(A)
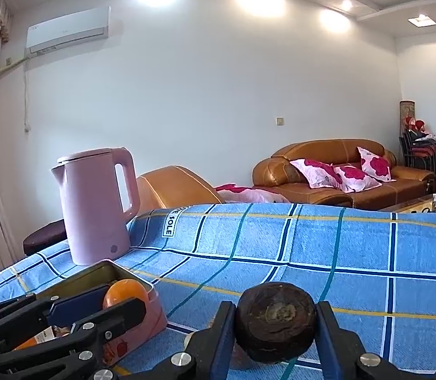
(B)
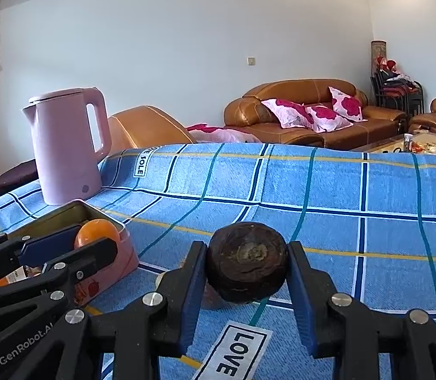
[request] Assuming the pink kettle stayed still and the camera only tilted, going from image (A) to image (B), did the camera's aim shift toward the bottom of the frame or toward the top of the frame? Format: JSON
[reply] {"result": "toward the bottom of the frame"}
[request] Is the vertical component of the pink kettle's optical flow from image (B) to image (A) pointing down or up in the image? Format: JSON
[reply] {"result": "down"}
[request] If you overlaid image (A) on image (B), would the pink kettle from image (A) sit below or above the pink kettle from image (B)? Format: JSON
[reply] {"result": "below"}
